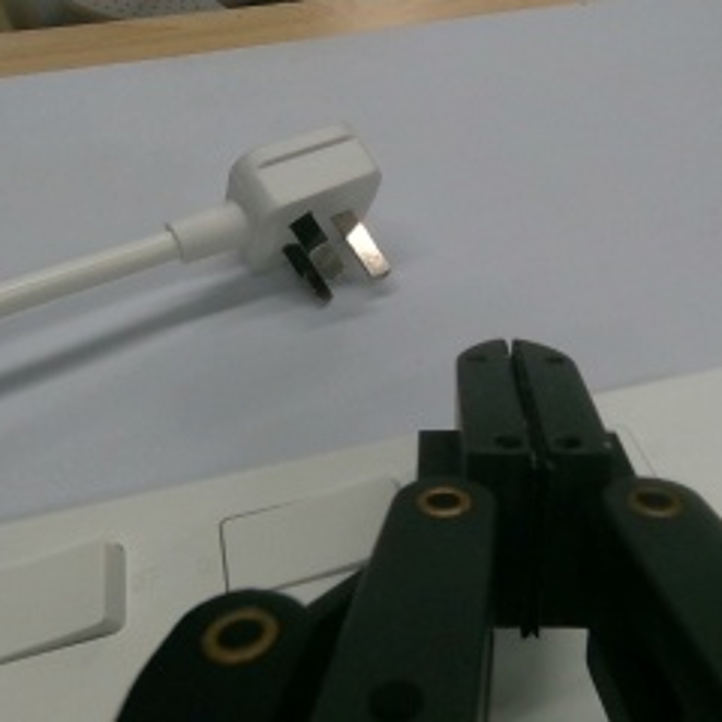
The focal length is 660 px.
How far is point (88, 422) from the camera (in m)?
0.145
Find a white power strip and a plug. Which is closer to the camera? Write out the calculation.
White power strip: at (1, 624), depth ≈ 9.1 cm
Plug: at (308, 178), depth ≈ 15.7 cm
Comparison: 9.1 < 15.7
Answer: white power strip
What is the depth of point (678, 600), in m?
0.056
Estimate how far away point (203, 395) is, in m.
0.152
